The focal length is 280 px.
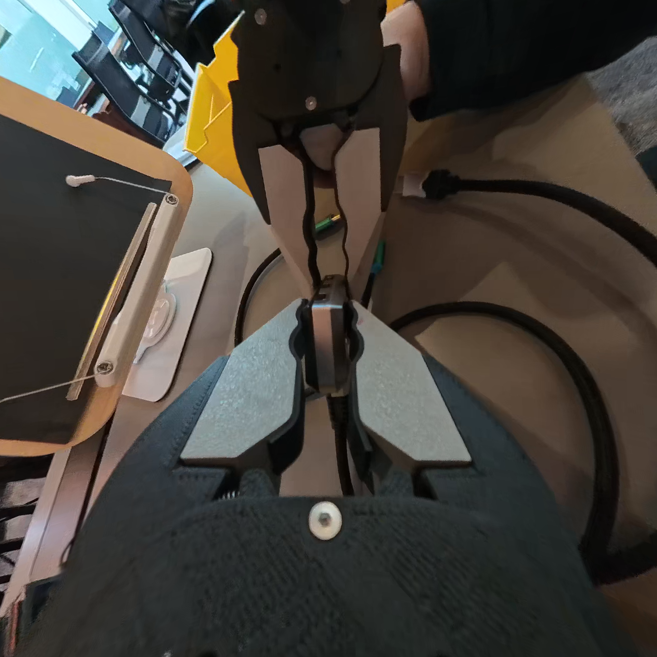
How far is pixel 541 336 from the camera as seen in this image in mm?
155

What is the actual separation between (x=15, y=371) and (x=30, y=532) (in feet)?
1.25

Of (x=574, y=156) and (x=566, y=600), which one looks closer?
(x=566, y=600)

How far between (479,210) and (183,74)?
4.35 m

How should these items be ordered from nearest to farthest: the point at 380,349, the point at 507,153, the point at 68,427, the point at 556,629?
the point at 556,629, the point at 380,349, the point at 507,153, the point at 68,427

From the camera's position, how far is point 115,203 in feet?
0.96

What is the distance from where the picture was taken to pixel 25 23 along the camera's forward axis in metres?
4.07

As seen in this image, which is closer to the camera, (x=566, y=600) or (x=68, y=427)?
(x=566, y=600)

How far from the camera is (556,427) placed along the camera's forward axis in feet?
0.47

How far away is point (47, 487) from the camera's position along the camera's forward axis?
0.44m

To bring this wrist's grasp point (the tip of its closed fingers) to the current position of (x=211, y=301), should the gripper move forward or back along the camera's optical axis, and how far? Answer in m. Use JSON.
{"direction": "forward", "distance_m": 0.210}

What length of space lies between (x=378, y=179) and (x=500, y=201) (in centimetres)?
11.0

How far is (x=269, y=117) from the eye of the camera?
0.14m

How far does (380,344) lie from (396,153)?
0.11 m

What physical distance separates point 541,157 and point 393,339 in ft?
0.65

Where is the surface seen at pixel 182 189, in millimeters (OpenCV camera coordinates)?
(-177, -168, 333)

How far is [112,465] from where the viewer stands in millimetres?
357

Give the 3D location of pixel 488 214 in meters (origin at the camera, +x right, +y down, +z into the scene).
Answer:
(0.116, -0.083, 0.200)

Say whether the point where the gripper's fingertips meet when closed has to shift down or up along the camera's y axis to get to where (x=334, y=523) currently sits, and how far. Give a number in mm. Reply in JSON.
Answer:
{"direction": "down", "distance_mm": 51}

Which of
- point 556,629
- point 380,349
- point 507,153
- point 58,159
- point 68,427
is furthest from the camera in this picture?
point 58,159

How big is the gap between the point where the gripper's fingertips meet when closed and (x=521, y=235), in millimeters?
141

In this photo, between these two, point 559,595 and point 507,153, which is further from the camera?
point 507,153

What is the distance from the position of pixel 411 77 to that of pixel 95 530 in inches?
10.57

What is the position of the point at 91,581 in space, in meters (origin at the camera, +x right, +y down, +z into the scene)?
(-0.039, 0.042, 0.045)

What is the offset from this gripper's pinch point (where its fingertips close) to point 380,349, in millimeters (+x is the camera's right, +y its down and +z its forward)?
(19, 22, -55)

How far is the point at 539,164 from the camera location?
19.3cm

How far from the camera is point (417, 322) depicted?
0.20 m
